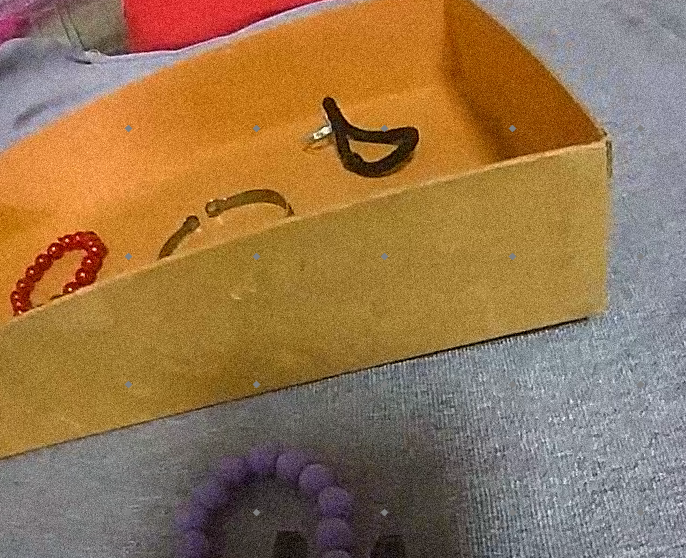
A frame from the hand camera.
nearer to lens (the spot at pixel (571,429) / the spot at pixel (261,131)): spot at pixel (571,429)
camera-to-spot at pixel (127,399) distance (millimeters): 179
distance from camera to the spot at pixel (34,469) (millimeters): 192
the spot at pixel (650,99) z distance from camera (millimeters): 252
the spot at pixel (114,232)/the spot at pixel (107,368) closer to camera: spot at pixel (107,368)
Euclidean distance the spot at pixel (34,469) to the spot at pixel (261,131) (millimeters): 221
